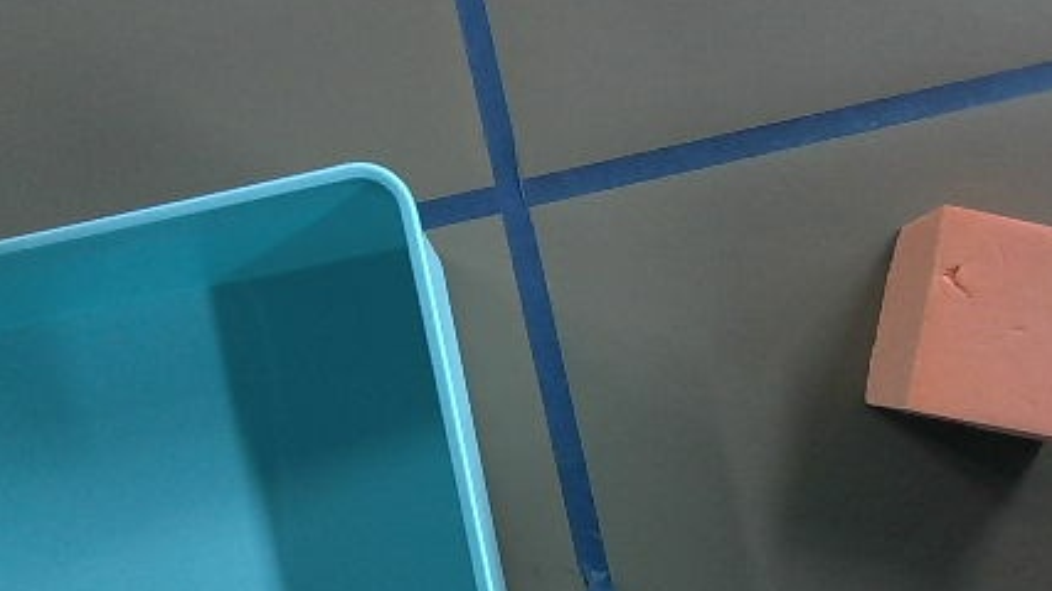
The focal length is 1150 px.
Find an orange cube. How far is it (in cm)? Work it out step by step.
Pixel: (1008, 328)
Endpoints: (991, 426), (1031, 225)
Size in pixels = √((1031 − 991)² + (426 − 225)²) = 205 px
Physical size ≈ 5.9 cm
Distance = focal length × physical size / size in pixels = 1150 × 5.9 / 205 = 33.1 cm
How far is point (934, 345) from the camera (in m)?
0.33
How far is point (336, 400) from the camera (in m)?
0.39
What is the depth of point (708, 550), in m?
0.39
